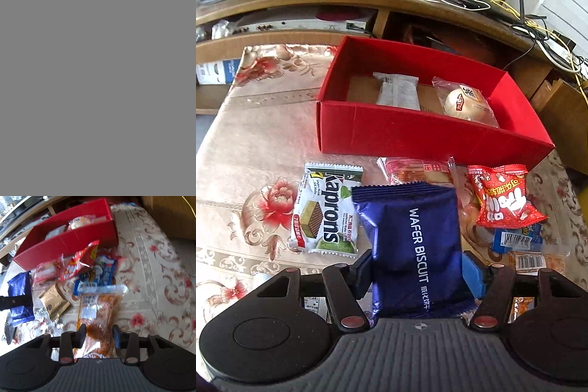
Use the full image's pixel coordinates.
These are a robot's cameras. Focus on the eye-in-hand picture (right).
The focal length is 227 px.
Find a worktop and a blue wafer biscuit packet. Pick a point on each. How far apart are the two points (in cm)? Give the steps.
Worktop: at (255, 142), depth ≈ 20.3 cm
Blue wafer biscuit packet: at (415, 241), depth ≈ 13.9 cm
Offset across the image ≈ 21.0 cm
Depth offset = 20.3 - 13.9 = 6.4 cm
Total distance = √(offset across the image² + depth offset²) = √(21.0² + 6.4²) = 22.0 cm
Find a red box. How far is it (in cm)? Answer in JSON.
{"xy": [421, 132], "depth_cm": 21.9}
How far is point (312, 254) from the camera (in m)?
0.18
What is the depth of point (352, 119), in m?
0.19
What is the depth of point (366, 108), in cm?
18.3
